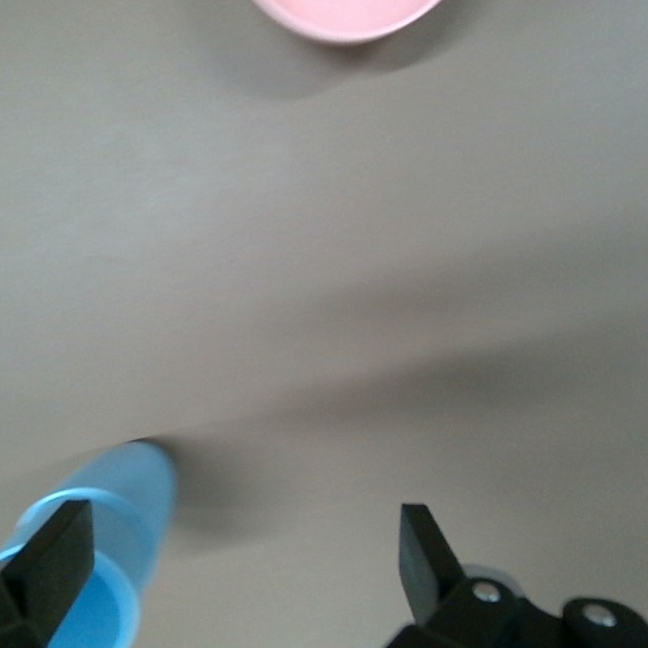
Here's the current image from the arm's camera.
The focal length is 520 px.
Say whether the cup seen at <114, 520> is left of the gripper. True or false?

True

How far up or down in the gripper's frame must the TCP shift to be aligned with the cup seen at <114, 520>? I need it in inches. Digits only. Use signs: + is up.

-2.1

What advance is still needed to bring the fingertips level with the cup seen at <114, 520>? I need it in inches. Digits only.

4.0

